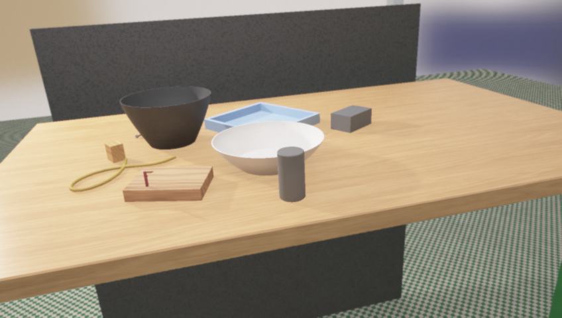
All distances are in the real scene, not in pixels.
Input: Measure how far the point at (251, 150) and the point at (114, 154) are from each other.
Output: ~0.238 m.
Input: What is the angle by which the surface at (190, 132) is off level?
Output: ~63°.
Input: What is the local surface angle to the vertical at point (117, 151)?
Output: ~0°.
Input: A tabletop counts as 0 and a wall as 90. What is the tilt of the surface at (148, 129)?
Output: ~65°.
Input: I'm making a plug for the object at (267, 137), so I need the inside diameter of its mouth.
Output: ~0.179 m.
